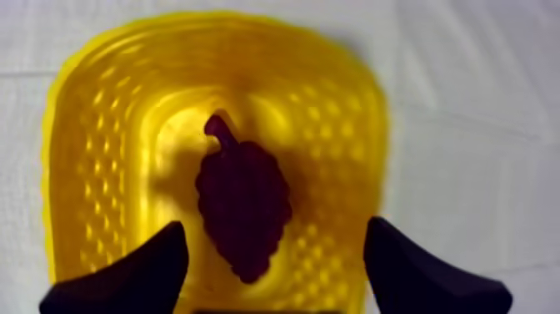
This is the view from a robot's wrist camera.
Depth estimate for the point at <143, 116>, please. I need it in m. Reply in plain English.
Maybe 0.214 m.

What's the z-distance of the point at <220, 174> from the camera (m)? Reply in plain English.
Close to 0.207 m.

Which one is more in the foreground, the point at <35, 86> or the point at <532, 185>? Reply in plain English.
It's the point at <35, 86>.

Is it the point at <211, 205> or the point at <397, 42> that's farther from the camera? Reply in plain English.
The point at <397, 42> is the more distant one.

